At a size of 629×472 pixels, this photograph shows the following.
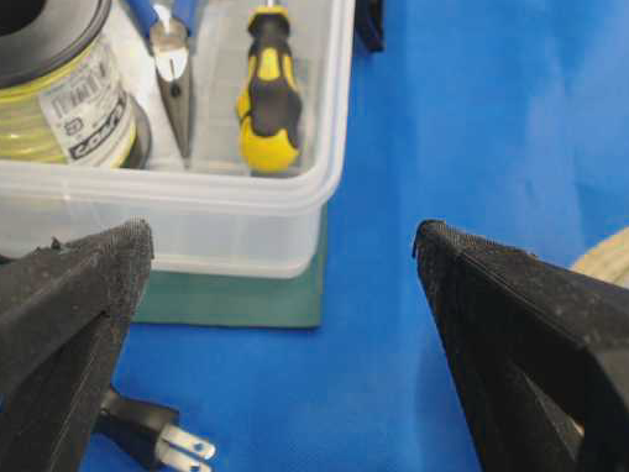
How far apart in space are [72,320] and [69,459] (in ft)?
0.075

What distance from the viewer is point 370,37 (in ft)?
1.252

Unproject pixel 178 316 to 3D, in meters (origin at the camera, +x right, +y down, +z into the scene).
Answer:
(-0.054, 0.032, 0.312)

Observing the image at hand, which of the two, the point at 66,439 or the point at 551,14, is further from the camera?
the point at 551,14

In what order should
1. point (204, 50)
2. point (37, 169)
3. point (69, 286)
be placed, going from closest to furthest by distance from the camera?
point (69, 286) < point (37, 169) < point (204, 50)

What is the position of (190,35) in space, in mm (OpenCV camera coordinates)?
(-61, -99, 382)

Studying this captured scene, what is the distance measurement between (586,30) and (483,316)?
1.050 feet

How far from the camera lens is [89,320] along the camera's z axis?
0.134 meters

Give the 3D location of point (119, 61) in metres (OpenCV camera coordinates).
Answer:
(-0.096, -0.086, 0.379)

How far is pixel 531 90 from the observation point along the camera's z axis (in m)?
0.381

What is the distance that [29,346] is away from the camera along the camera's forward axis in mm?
105

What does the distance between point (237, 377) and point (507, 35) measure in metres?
0.223

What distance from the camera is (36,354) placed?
108 millimetres

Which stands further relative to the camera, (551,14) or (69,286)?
(551,14)

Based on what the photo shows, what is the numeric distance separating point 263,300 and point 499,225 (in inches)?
4.23

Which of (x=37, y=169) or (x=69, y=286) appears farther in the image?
(x=37, y=169)

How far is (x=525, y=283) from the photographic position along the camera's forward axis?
119 mm

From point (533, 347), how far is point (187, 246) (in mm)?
204

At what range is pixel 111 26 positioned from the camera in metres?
0.390

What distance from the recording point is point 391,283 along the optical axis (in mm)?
326

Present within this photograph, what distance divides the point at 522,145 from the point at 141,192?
0.619 ft

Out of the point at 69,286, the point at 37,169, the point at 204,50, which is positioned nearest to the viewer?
the point at 69,286

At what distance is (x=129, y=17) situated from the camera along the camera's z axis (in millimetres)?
394
